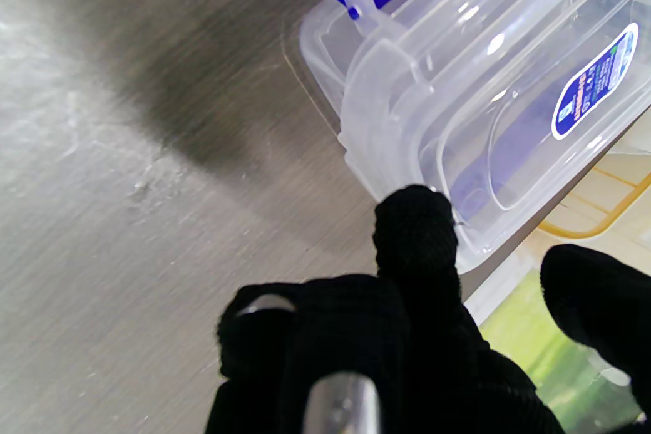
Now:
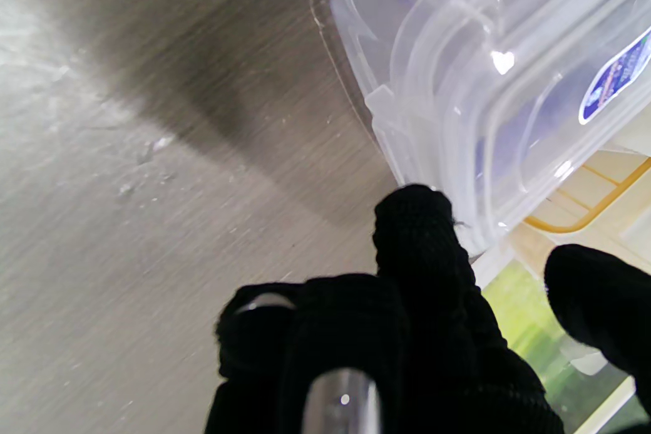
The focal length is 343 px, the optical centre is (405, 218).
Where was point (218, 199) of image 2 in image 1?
[231, 199]
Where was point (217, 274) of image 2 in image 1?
[232, 279]
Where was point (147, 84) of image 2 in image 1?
[162, 79]
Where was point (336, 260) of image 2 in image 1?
[351, 267]
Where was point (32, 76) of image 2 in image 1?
[53, 69]
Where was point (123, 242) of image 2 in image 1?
[139, 241]
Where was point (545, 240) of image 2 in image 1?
hidden
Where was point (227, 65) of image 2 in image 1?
[238, 61]
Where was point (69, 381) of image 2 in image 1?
[86, 391]
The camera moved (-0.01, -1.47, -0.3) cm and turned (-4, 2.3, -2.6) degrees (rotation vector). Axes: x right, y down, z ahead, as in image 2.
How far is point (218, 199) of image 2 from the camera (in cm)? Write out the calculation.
Match in image 1: (231, 199)
Lens distortion: small
Corrected for the turn = (231, 199) rotated by (4, -2.3, 2.6) degrees = (214, 166)
Disparity in y = 166 − 199 = -33 px
Pixels from centre = 166 − 218 = -52 px
Depth = (focal length × move down − pixels from centre × move ahead) / disparity = (343 × (-1.47) − (-52) × (-0.3)) / (-33) = (-504.21 − 15.6) / (-33) = -519.81 / (-33) = 15.8 cm
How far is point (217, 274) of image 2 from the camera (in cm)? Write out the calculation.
Match in image 1: (232, 279)
Lens distortion: small
Corrected for the turn = (232, 279) rotated by (4, -2.3, 2.6) degrees = (214, 247)
Disparity in y = 247 − 274 = -27 px
Pixels from centre = 247 − 218 = 29 px
Depth = (focal length × move down − pixels from centre × move ahead) / disparity = (343 × (-1.47) − 29 × (-0.3)) / (-27) = (-504.21 − (-8.7)) / (-27) = -495.51 / (-27) = 18.4 cm
